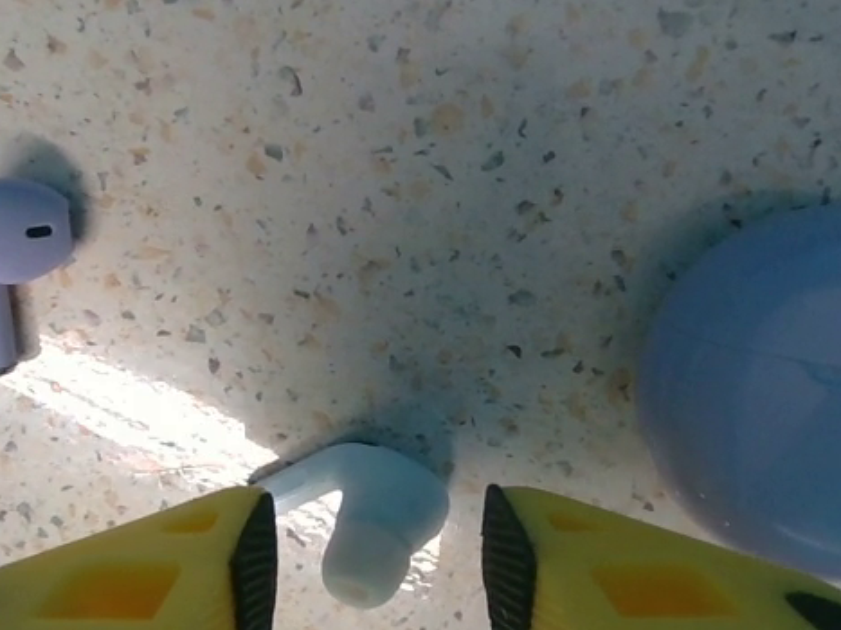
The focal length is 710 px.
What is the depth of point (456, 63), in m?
0.099
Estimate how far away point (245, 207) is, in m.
0.107
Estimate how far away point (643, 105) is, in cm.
9.7
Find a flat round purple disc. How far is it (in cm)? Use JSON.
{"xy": [807, 387], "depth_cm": 8.3}
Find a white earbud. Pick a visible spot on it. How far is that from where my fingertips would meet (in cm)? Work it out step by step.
Where the fingertips would meet: at (378, 521), depth ≈ 9.3 cm
White earbud: at (393, 495), depth ≈ 10.4 cm
Ahead = object depth − fingertip depth = 10.4 − 9.3 = 1.1 cm
Right of the fingertips ≈ 0.2 cm
Down from the fingertips ≈ 0.0 cm
Straight-line distance = √(ahead² + right² + down²) = √(1.1² + 0.2² + 0.0²) = 1.1 cm
